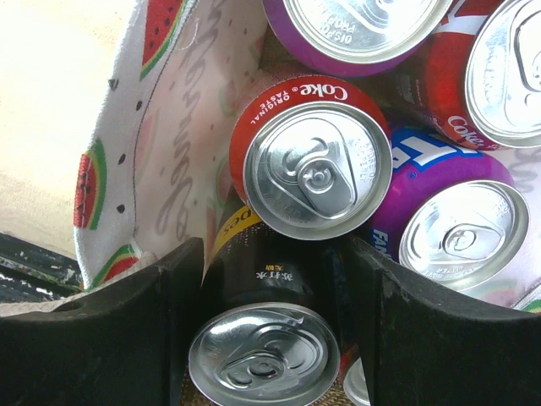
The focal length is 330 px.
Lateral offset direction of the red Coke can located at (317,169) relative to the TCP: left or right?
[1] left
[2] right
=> [2] right
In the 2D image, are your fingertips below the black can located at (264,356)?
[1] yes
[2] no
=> [2] no
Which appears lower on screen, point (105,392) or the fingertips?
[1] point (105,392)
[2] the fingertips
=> [1] point (105,392)
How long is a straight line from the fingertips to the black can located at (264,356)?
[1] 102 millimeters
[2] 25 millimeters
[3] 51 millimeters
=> [3] 51 millimeters
